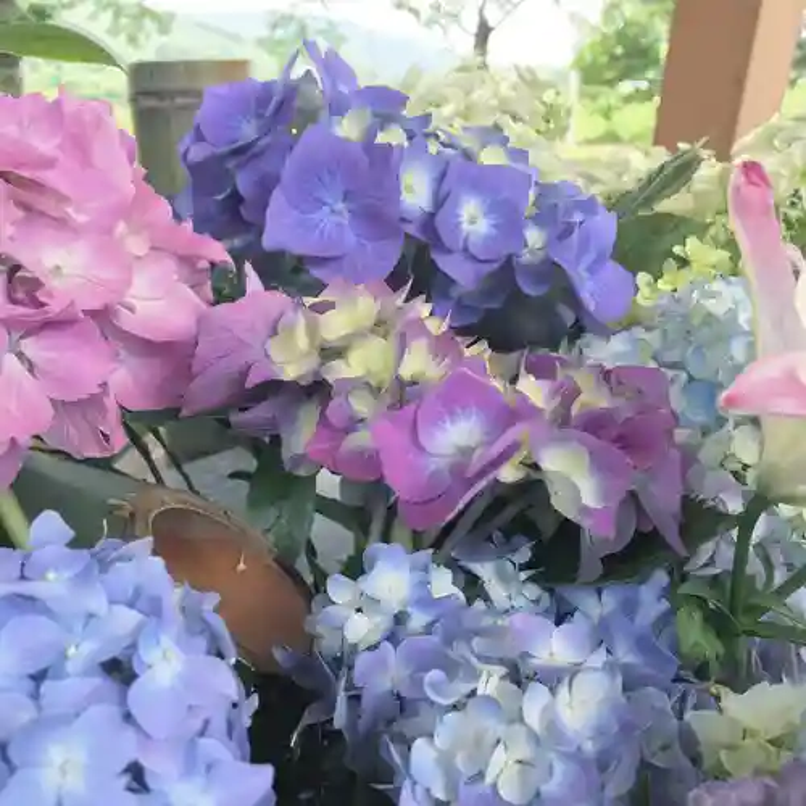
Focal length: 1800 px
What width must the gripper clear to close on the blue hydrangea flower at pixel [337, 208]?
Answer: 5.1 centimetres
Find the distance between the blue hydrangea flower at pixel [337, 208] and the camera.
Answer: 65.1 centimetres
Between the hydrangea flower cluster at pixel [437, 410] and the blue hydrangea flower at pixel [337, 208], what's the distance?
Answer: 10.7 centimetres
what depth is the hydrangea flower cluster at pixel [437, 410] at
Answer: 58.1 centimetres
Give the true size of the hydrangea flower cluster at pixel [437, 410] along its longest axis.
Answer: 16.5 centimetres
